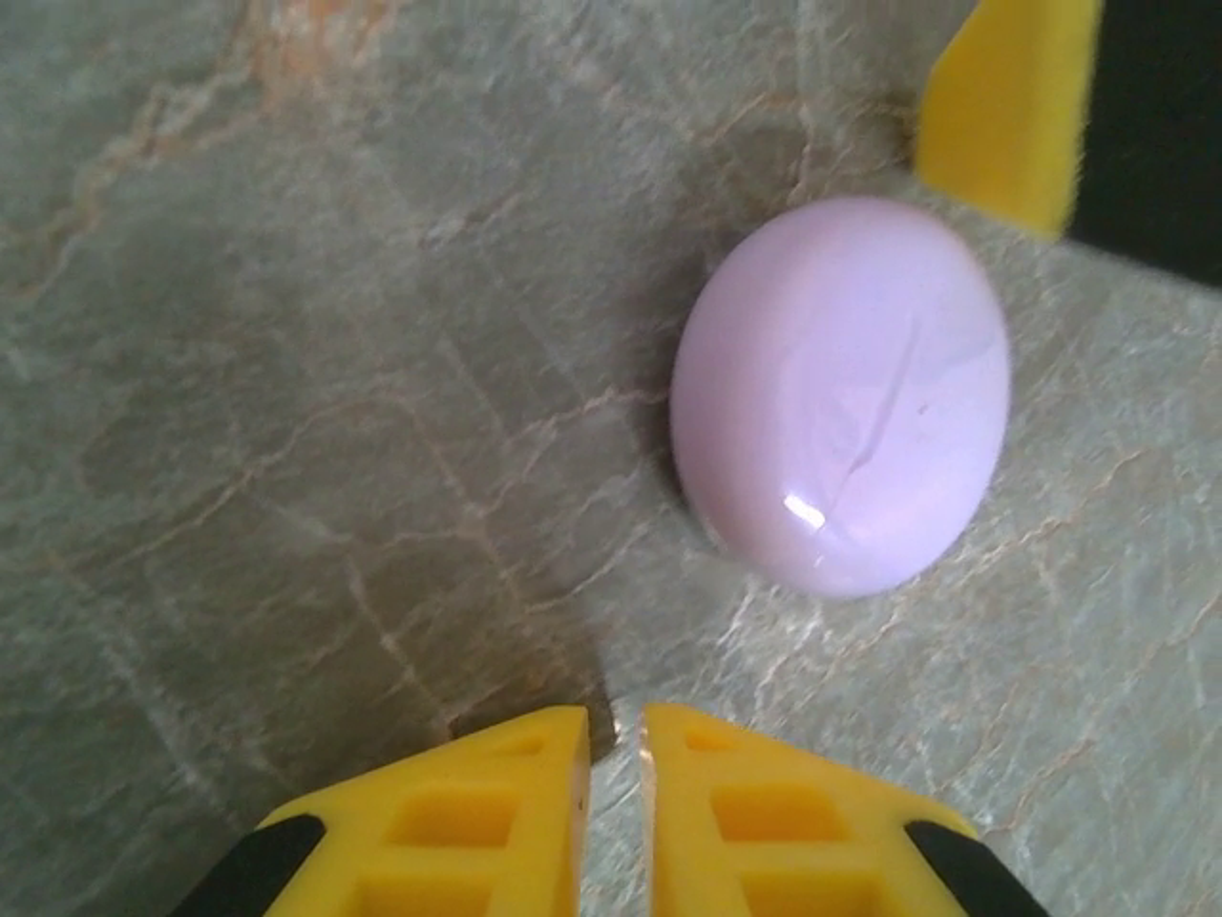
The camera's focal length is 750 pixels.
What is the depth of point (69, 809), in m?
0.07
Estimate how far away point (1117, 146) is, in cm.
7.1
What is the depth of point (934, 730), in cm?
13.3
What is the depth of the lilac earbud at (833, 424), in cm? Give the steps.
Actual size ≈ 4.6 cm
Edges: (793, 585), (889, 201)
Size in the image = sqrt((889 - 793)^2 + (585 - 201)^2) = 396 px
Depth = focal length * actual size / size in the image = 750 * 4.6 / 396 = 8.7 cm
